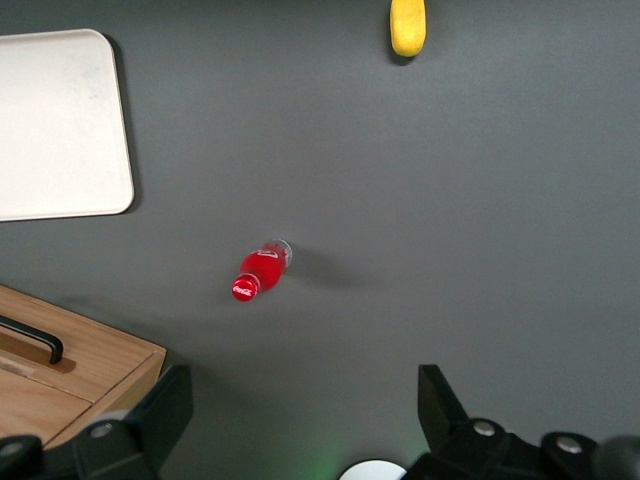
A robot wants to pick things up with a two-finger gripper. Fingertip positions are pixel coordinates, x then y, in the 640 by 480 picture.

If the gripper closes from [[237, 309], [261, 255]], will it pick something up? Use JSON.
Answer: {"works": true}

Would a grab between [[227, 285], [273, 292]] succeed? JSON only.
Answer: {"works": true}

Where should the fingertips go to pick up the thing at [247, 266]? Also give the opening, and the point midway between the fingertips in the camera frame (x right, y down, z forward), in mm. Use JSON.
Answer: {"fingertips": [[237, 253], [273, 303]], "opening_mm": 74, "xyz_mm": [-83, 46, 466]}

